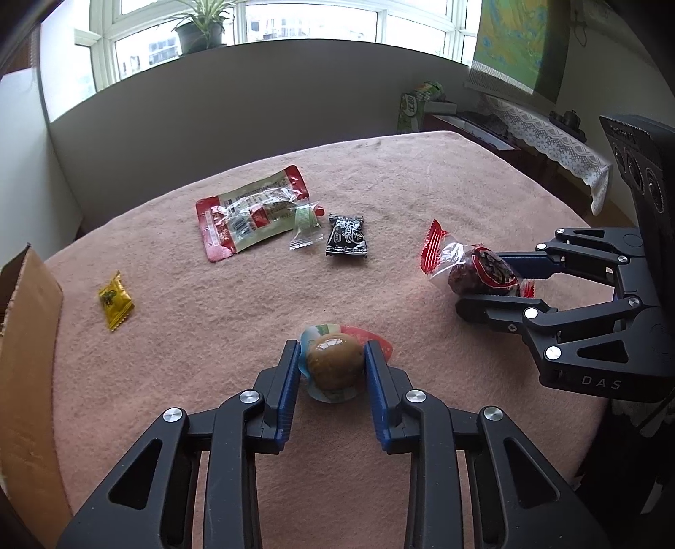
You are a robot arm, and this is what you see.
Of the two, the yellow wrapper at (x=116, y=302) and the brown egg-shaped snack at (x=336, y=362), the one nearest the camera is the brown egg-shaped snack.
